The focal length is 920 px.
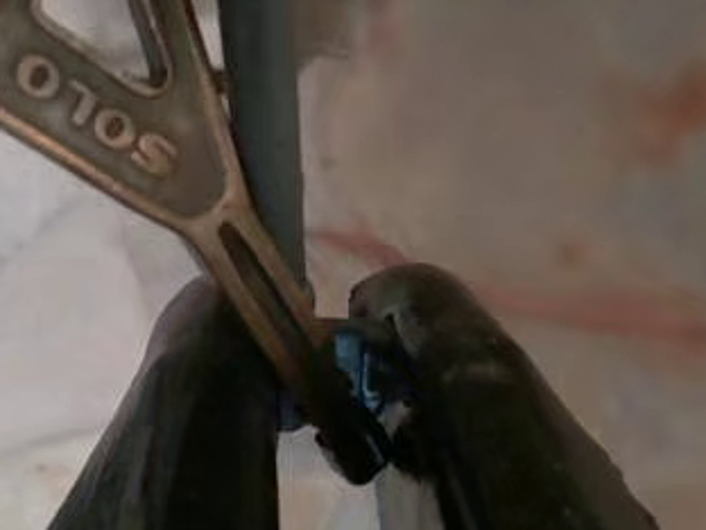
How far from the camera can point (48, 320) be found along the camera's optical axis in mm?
774

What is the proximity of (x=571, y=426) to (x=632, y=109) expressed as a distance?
21.4 cm

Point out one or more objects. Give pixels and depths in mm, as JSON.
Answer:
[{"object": "brass key", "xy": [127, 132], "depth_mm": 79}]

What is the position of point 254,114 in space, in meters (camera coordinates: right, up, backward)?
(-0.009, 0.014, -0.082)

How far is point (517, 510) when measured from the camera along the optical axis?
65 millimetres

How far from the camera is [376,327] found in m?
0.084

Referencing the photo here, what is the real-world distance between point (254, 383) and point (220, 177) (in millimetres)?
19

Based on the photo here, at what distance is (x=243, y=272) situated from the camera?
0.270 feet

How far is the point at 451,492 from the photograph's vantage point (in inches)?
2.64

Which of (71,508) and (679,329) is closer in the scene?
(71,508)

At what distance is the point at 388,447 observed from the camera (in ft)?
0.275

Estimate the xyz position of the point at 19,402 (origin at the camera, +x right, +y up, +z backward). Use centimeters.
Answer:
(-29.4, -12.1, -78.6)

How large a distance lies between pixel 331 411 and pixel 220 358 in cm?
1.2

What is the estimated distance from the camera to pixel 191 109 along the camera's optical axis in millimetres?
81

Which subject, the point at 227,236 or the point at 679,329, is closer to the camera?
the point at 227,236

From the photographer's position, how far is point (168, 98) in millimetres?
81
